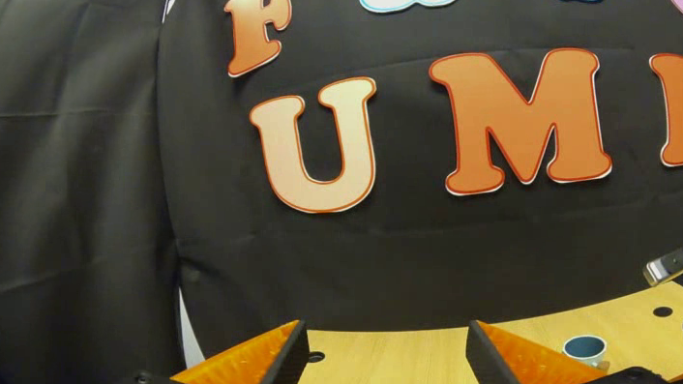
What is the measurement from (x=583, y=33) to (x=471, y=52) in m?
0.26

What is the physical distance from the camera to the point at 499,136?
19.52 inches

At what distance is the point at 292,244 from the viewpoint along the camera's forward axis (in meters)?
0.68

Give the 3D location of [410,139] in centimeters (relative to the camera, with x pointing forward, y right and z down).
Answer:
(56.0, 12.8, -11.1)

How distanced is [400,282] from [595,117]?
1.789ft

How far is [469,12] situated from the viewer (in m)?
0.48

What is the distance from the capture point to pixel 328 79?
60.7 centimetres

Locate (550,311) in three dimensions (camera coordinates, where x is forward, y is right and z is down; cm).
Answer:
(50.2, 43.5, 29.8)

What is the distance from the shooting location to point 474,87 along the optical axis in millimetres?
501

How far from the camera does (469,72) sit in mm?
500

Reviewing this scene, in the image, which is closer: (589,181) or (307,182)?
(589,181)

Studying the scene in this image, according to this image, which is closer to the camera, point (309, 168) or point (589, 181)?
point (589, 181)

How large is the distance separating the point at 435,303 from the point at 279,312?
395mm

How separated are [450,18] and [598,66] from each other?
1.054ft

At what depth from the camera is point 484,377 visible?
0.09 meters

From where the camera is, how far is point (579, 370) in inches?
2.57

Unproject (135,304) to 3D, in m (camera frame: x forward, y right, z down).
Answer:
(0.642, -0.561, 0.332)

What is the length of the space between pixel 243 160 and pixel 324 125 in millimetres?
228

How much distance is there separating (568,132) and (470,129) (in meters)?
0.19

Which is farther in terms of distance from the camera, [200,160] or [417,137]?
[200,160]

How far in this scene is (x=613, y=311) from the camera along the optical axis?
16.86 inches
